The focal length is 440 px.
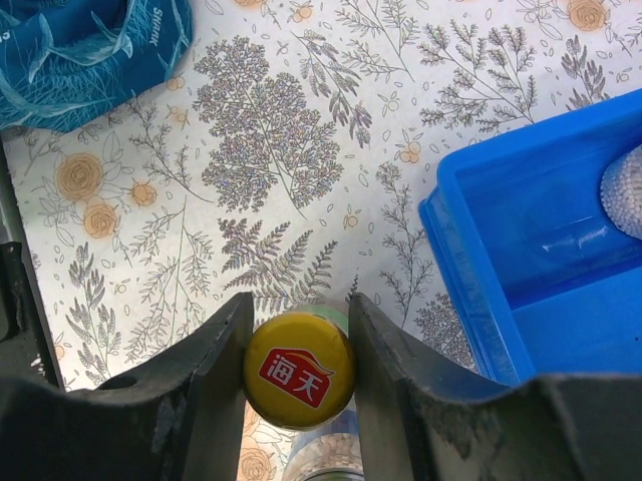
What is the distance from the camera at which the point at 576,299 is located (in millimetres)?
299

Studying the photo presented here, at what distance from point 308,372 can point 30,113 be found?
0.911 ft

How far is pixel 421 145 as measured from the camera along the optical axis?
0.326 meters

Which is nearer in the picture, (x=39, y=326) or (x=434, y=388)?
(x=434, y=388)

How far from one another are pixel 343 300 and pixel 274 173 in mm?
108

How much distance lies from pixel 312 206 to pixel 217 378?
0.818ft

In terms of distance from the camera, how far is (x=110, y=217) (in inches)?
12.90

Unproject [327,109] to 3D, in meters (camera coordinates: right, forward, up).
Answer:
(0.004, 0.334, 0.100)

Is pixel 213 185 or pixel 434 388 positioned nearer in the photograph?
pixel 434 388

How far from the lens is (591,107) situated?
0.239 metres

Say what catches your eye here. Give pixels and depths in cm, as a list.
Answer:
- floral counter [275, 150]: 33.1 cm
- blue tray [516, 251]: 30.8 cm
- yellow-capped bottle [298, 372]: 11.8 cm

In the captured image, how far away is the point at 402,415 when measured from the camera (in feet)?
0.212

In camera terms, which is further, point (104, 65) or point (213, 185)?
point (213, 185)

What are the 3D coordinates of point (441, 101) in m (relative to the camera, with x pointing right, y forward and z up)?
(0.091, 0.331, 0.105)

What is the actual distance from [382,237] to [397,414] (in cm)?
25.3

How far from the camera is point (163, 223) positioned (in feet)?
1.067

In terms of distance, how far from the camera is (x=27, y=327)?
1.031 feet

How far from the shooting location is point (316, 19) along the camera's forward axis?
347mm
